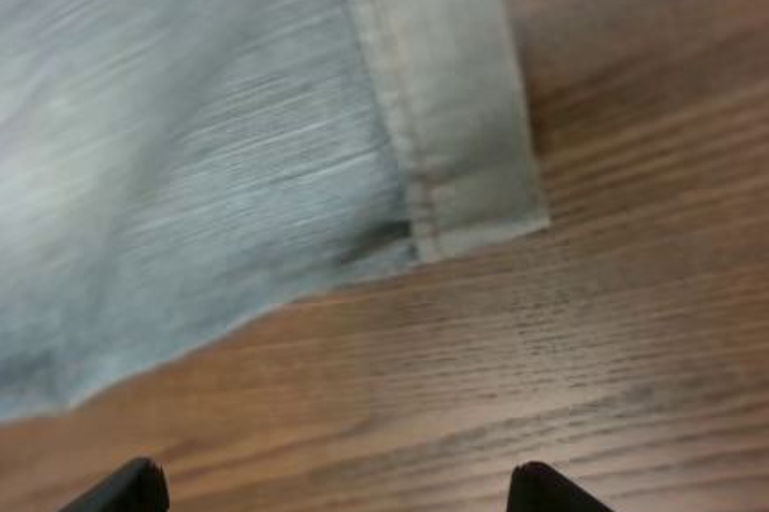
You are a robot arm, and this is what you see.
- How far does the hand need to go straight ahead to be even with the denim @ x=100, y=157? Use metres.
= 0.117
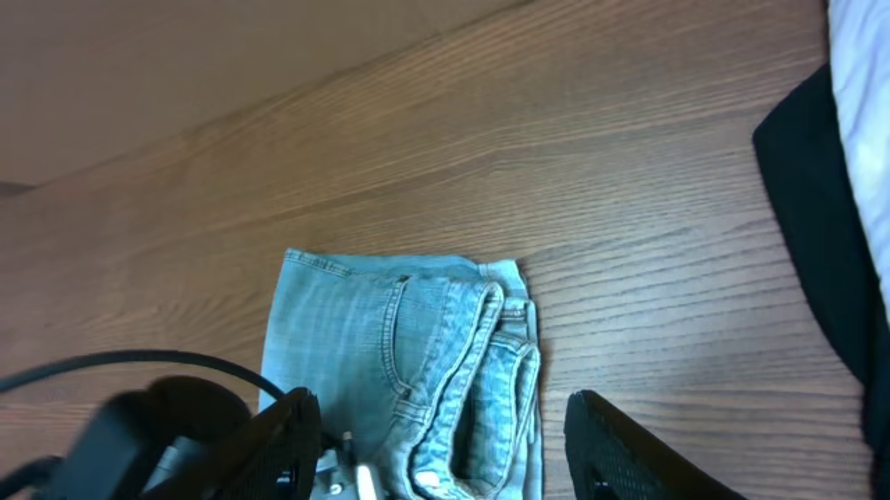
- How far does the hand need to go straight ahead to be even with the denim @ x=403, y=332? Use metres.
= 0.253
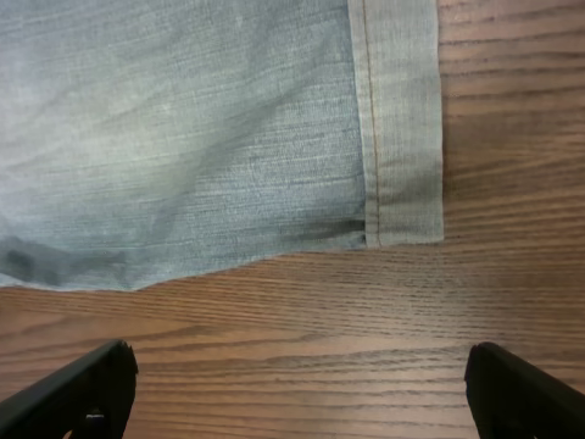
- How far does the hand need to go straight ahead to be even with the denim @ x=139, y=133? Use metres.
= 0.148
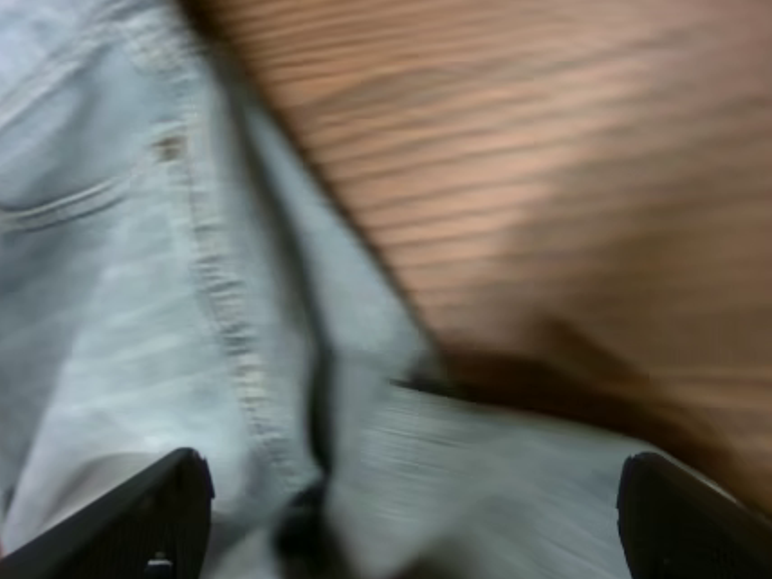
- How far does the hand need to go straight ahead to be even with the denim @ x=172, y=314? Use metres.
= 0.128
